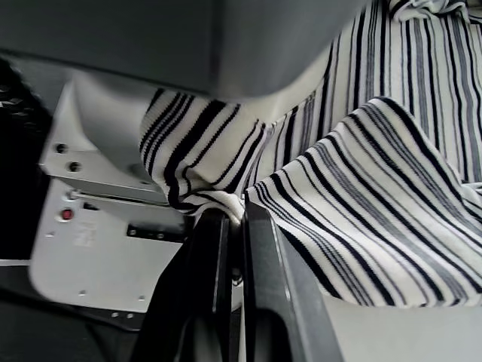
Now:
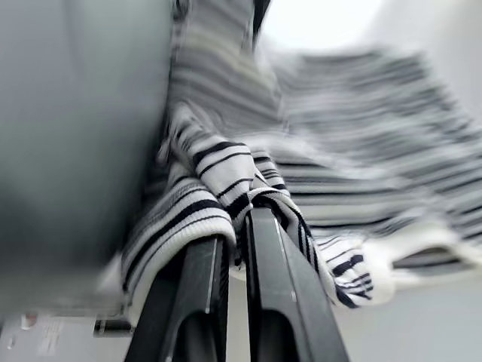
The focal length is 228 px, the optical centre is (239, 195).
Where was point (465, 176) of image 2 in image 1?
out of view
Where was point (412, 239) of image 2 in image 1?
out of view
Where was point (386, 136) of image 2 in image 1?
out of view
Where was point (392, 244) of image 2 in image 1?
out of view
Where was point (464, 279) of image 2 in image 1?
out of view
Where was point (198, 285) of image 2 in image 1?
on the gripper
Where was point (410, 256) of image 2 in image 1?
out of view
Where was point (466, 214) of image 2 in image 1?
out of view
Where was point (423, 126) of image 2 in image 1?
out of view
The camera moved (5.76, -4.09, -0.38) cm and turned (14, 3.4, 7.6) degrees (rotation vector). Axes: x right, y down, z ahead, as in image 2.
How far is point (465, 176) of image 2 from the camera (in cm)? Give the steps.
In image 1: out of view, so can't triangulate
Depth ≈ 20.8 cm
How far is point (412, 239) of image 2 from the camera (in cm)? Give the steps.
In image 1: out of view, so can't triangulate
Depth ≈ 17.1 cm
